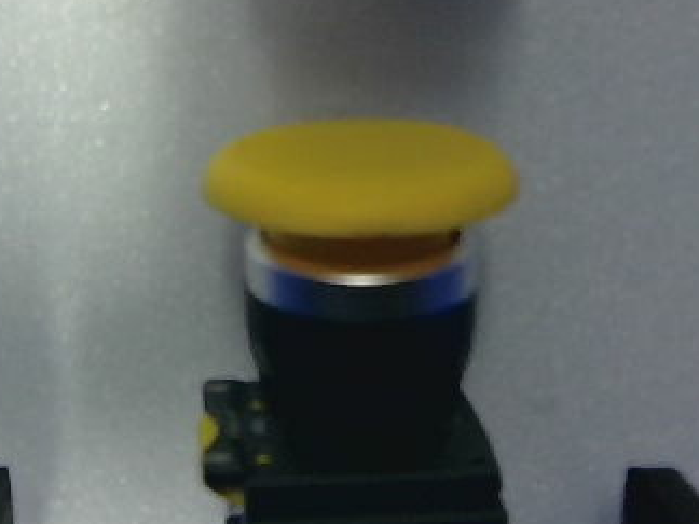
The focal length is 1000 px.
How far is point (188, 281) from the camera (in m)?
0.15
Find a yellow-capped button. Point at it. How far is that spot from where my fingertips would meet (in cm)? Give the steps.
Where the fingertips would meet: at (327, 487), depth ≈ 16.0 cm
Yellow-capped button: at (352, 177), depth ≈ 12.3 cm
Forward = object depth - fingertip depth = 12.3 - 16.0 = -3.7 cm
Right of the fingertips ≈ 0.0 cm
Down from the fingertips ≈ -5.1 cm
Distance = sqrt(forward^2 + right^2 + down^2) = sqrt((-3.7)^2 + 0.0^2 + (-5.1)^2) = 6.3 cm
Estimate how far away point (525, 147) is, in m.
0.15
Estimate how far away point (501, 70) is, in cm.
14.4
